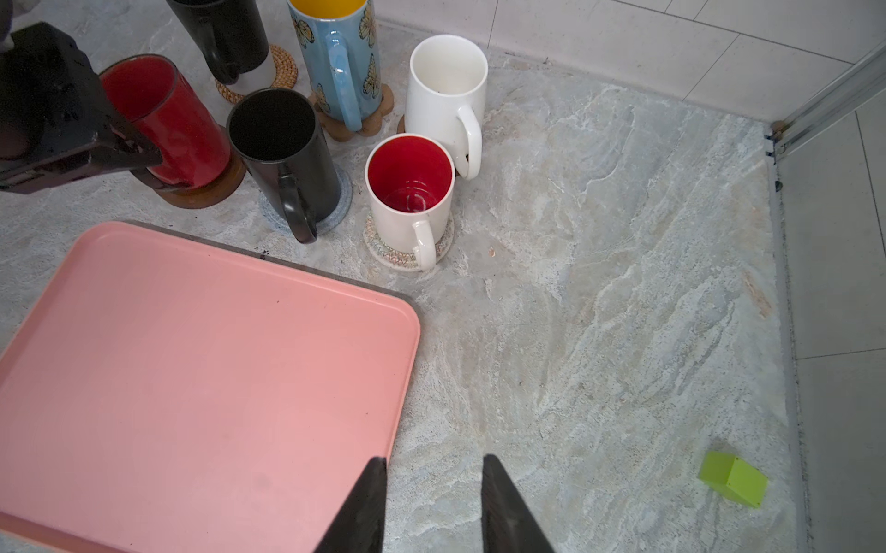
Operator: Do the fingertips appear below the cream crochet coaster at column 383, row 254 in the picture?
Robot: Yes.
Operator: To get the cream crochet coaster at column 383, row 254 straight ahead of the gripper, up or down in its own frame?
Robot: For pointing at the cream crochet coaster at column 383, row 254, the required vertical shift in the end effector's frame is down.
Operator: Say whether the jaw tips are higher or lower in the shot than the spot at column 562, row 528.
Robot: The jaw tips are higher in the shot.
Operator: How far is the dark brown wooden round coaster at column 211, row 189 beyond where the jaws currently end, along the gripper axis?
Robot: Along the tool axis, the dark brown wooden round coaster at column 211, row 189 sits beyond the tool tip by 12.5 in.
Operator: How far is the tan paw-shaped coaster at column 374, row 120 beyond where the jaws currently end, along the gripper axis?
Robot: Along the tool axis, the tan paw-shaped coaster at column 374, row 120 sits beyond the tool tip by 15.9 in.
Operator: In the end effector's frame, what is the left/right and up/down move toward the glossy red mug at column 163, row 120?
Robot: To line the gripper up with the glossy red mug at column 163, row 120 in its own frame, it should move 9.3 in left and 3.7 in up.
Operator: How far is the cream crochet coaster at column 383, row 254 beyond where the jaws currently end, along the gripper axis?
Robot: Along the tool axis, the cream crochet coaster at column 383, row 254 sits beyond the tool tip by 10.9 in.
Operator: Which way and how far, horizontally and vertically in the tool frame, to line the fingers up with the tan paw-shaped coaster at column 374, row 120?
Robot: The in-plane displacement from the gripper axis to the tan paw-shaped coaster at column 374, row 120 amounts to 2.5 in left and 3.9 in up.
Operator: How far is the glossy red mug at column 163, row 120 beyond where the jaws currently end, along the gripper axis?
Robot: Along the tool axis, the glossy red mug at column 163, row 120 sits beyond the tool tip by 10.3 in.
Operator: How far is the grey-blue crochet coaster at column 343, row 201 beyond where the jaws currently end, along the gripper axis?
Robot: Along the tool axis, the grey-blue crochet coaster at column 343, row 201 sits beyond the tool tip by 12.6 in.
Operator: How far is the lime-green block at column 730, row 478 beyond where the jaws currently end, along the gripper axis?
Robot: Along the tool axis, the lime-green block at column 730, row 478 sits beyond the tool tip by 4.6 in.
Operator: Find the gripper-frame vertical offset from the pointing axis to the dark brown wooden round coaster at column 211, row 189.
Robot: In the gripper's frame, the vertical correction needed to align with the dark brown wooden round coaster at column 211, row 189 is 1.2 in up.
